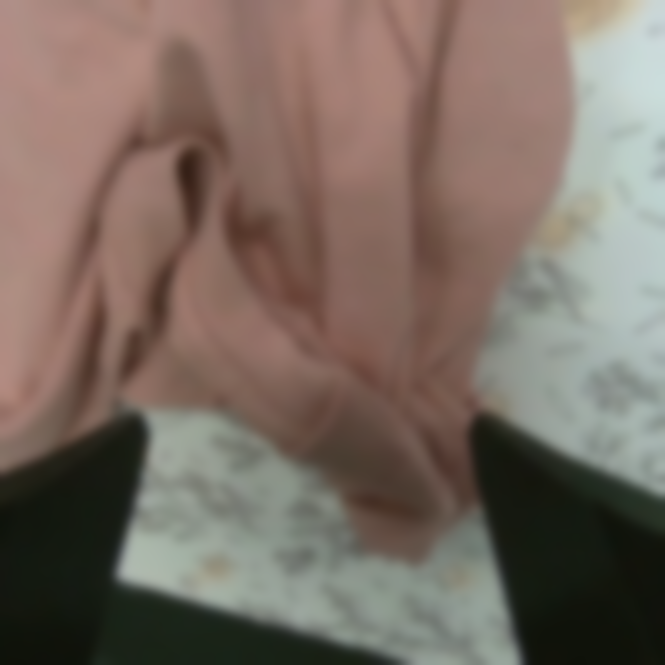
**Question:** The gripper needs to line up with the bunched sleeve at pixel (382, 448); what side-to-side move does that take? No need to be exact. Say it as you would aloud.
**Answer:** two centimetres right

